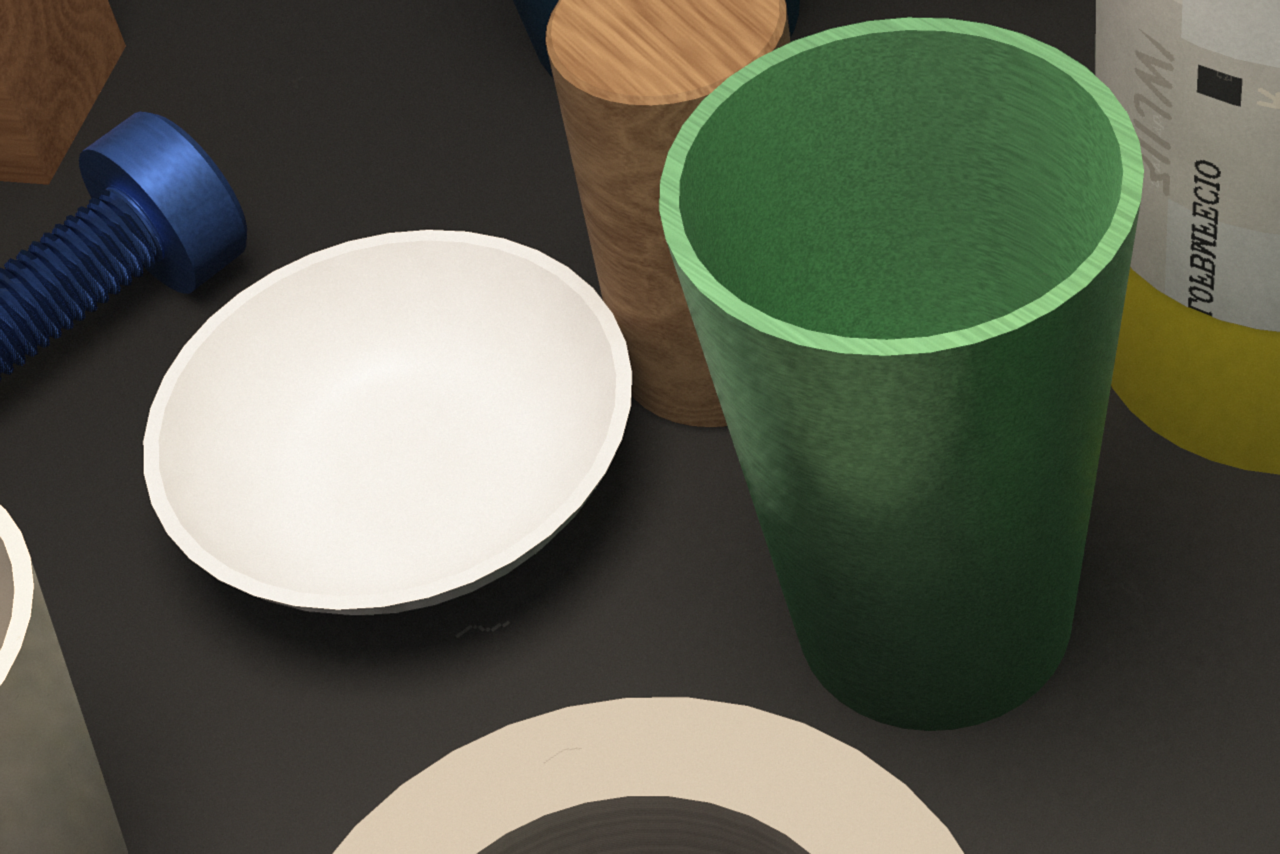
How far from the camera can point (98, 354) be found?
521 millimetres

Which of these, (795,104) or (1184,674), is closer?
(795,104)

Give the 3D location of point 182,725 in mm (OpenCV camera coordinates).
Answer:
(-87, 57, 453)

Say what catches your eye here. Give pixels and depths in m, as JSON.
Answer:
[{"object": "bowl", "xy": [388, 422], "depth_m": 0.490}]

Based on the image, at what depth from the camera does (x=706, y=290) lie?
35.0 cm

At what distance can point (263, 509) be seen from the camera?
47.7cm

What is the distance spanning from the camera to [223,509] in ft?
1.543

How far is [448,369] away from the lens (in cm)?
49.6

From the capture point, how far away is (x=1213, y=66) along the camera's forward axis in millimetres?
387

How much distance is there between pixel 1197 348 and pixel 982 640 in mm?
75

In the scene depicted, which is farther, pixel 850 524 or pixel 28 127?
pixel 28 127

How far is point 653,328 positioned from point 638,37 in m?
0.062

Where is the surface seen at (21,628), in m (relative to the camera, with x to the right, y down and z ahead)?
(-0.095, 0.031, 0.366)

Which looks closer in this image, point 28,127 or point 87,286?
point 87,286

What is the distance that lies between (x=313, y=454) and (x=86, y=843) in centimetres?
10.9

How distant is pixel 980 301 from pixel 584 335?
0.304ft

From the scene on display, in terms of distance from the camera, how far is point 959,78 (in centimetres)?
38.5

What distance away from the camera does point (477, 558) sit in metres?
0.462
